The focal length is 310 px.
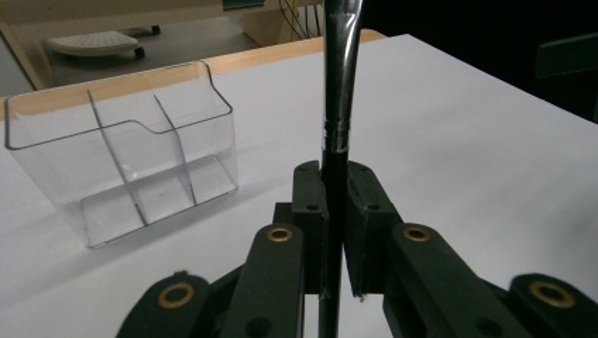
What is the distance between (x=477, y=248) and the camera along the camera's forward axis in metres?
0.257

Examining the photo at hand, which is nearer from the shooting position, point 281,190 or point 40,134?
point 40,134

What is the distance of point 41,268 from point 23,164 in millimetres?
96

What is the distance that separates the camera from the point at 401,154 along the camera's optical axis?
0.338 metres

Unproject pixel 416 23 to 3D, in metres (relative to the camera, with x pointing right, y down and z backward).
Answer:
(0.469, -0.585, -1.218)

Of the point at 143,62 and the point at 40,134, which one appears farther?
the point at 143,62

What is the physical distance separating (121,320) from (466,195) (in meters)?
0.307

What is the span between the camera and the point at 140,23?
1.261m

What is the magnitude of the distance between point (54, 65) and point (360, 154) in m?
1.934

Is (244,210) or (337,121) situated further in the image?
(244,210)

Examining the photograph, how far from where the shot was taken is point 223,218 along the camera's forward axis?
10.22 inches

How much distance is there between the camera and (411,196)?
0.966 feet

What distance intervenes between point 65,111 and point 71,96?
0.012m

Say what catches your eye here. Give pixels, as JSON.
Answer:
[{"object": "clear three-compartment organizer", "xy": [127, 175]}]

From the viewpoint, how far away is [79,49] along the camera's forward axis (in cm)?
152.2

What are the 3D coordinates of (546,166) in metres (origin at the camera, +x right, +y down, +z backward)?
(0.277, -0.002, -0.340)

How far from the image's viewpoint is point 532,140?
0.377 meters

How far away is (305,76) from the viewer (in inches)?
17.74
